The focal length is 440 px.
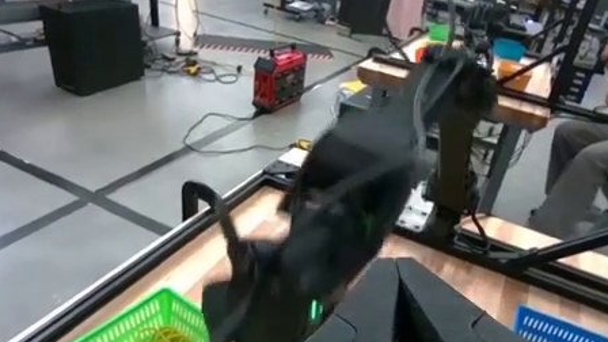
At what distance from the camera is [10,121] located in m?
3.01

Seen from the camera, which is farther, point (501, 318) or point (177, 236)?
point (177, 236)

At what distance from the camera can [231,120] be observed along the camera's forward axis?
11.049 ft

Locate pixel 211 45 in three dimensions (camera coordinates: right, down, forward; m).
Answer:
(-0.967, -1.327, 4.938)

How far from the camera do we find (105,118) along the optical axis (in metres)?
3.17

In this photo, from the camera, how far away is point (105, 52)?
3485mm

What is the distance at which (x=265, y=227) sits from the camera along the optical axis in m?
0.81

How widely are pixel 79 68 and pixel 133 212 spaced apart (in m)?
1.58

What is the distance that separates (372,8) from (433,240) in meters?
5.40

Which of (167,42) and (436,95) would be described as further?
(167,42)

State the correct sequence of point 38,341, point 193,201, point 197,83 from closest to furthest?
point 38,341 < point 193,201 < point 197,83

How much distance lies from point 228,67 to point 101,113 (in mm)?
1477

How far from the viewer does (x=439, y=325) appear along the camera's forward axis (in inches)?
2.64

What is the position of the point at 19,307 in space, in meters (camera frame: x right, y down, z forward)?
(-1.039, 0.507, 1.712)

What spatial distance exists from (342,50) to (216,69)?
1.74 m

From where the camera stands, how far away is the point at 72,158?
105.63 inches

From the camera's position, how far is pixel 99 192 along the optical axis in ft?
7.92

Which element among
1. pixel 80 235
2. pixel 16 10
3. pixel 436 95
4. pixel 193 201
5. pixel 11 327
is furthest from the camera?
pixel 16 10

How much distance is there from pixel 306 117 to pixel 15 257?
2.17 m

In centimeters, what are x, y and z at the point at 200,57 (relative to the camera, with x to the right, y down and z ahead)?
(-99.0, -109.5, 452.5)

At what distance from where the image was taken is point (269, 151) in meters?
2.99

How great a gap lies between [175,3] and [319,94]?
1912 millimetres

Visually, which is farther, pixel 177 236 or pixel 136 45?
pixel 136 45
